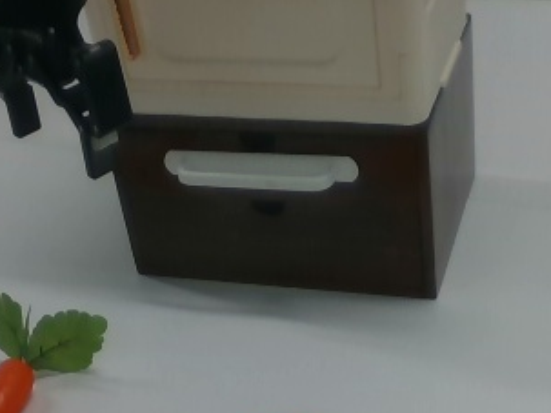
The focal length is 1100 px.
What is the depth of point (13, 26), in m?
0.71
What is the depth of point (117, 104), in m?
0.74
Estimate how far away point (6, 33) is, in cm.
76.5
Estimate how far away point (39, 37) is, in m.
0.73
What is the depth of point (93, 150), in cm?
76.2
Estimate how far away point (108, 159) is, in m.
0.77
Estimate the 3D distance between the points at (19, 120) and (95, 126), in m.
0.12
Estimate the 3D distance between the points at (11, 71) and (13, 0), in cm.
9.3
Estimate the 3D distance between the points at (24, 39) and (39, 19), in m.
0.04
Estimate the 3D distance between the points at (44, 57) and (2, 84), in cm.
7.6
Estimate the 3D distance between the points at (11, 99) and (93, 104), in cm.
11.9
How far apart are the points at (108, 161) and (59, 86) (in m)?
0.06
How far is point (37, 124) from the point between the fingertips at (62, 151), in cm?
4.5
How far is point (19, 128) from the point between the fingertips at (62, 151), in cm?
4.5
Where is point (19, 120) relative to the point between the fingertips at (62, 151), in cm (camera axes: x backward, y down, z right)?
-1.6, -2.4, -3.6
